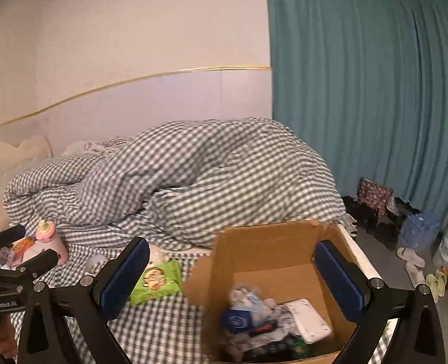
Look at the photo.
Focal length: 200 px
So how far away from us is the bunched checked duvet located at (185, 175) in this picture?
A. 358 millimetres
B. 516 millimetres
B
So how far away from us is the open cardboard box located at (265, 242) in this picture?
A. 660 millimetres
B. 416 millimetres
B
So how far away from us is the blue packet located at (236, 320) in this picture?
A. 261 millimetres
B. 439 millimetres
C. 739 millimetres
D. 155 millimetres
A
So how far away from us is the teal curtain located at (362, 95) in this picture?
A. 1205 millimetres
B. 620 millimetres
A
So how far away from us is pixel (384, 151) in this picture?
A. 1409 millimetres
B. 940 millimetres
A
